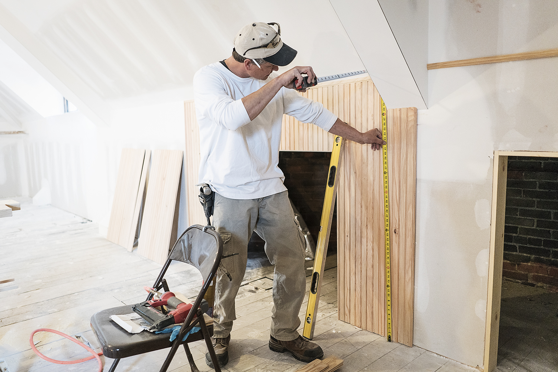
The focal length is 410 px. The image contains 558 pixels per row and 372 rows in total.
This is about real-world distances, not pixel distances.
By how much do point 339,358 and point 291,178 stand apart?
260 centimetres

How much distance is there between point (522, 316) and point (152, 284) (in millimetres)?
2763

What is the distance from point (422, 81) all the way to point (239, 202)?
1.10 m

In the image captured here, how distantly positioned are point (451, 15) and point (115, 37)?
9.60ft

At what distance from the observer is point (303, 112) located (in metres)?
2.23

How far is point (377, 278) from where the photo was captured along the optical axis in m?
2.37

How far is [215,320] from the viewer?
2.14 metres

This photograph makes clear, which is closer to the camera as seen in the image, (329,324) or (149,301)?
(149,301)

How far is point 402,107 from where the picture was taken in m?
2.17

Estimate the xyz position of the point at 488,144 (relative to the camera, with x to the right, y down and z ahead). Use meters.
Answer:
(0.97, -0.19, 1.89)

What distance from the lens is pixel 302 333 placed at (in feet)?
7.98

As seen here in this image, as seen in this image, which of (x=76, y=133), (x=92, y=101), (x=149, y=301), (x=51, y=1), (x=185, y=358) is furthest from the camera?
(x=76, y=133)

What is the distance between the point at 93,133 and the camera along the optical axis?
566cm

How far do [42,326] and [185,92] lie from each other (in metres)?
2.24

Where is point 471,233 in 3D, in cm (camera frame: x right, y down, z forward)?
(94, 23, 199)

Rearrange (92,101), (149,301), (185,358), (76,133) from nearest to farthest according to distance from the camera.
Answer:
(149,301), (185,358), (92,101), (76,133)

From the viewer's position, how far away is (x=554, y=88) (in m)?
1.68

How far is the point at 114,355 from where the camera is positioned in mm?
1452

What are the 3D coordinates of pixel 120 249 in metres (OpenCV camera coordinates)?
(-1.77, 0.71, 4.54)

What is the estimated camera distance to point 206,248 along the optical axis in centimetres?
179

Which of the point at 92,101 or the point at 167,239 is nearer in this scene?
the point at 167,239

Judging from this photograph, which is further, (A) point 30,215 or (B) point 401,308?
(A) point 30,215

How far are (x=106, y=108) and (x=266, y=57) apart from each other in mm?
3896
